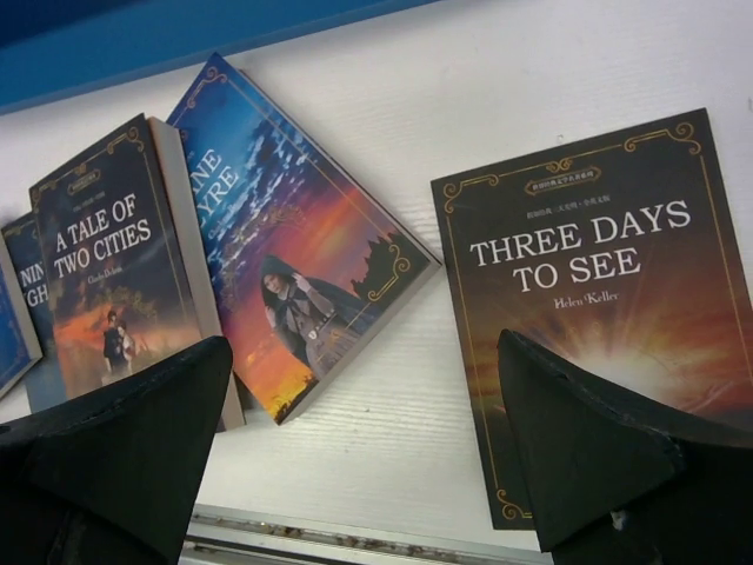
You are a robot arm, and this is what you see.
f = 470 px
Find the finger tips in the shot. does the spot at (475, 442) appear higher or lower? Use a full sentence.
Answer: The spot at (475, 442) is lower in the shot.
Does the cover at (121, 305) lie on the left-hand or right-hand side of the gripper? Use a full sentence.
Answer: For alignment with the cover at (121, 305), the direction of travel is left.
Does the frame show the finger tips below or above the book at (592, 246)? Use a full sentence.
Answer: The finger tips appear below the book at (592, 246) in the frame.
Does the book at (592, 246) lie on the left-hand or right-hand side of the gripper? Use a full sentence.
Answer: For alignment with the book at (592, 246), the direction of travel is right.
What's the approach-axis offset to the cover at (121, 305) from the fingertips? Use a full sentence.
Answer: Projected onto the approach axis, the distance from the fingertips to the cover at (121, 305) comes to 11.1 cm.
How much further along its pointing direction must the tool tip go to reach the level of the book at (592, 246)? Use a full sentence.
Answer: Along the tool axis, the book at (592, 246) sits beyond the tool tip by 9.5 cm.
